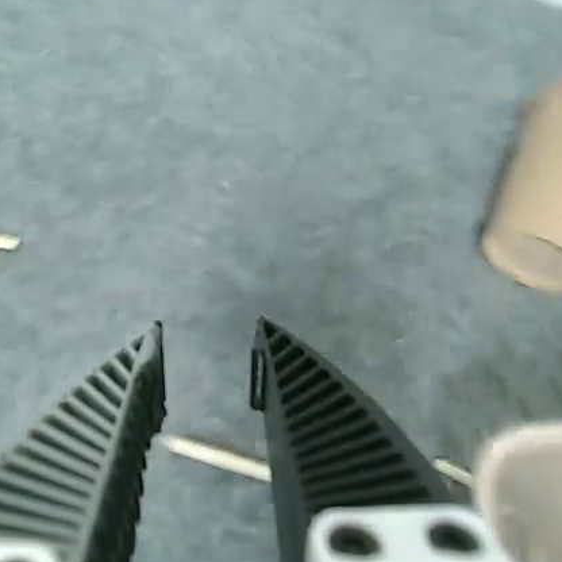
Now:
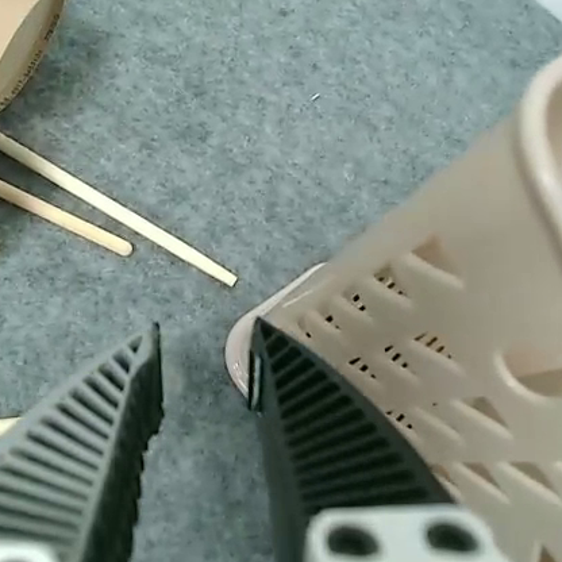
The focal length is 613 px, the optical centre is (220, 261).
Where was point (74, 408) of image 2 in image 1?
on the gripper
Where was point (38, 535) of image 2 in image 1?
on the gripper
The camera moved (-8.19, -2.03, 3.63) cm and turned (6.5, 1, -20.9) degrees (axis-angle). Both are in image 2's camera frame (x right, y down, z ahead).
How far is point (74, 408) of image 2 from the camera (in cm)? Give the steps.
In image 1: it moves with the camera, so can't triangulate
Depth by eye: about 10.5 cm
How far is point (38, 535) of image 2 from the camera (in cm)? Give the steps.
In image 1: it moves with the camera, so can't triangulate
Depth by eye: about 8.0 cm
